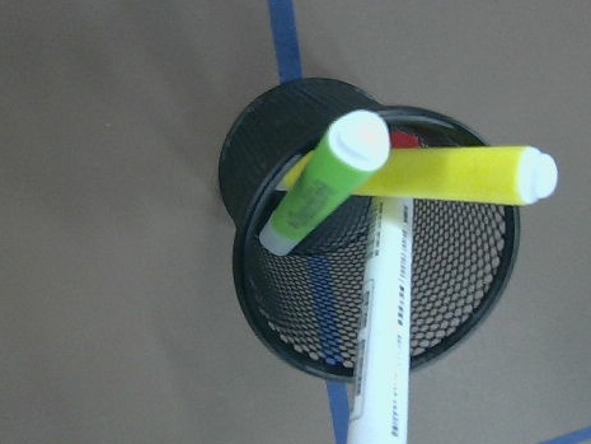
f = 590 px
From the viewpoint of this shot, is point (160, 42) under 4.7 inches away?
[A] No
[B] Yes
A
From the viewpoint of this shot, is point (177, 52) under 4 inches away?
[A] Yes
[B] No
B
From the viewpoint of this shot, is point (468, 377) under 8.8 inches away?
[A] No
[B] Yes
A
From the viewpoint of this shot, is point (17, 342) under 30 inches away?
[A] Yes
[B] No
A
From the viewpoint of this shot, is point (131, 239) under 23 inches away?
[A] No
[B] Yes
B
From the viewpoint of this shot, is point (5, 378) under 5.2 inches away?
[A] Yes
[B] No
B
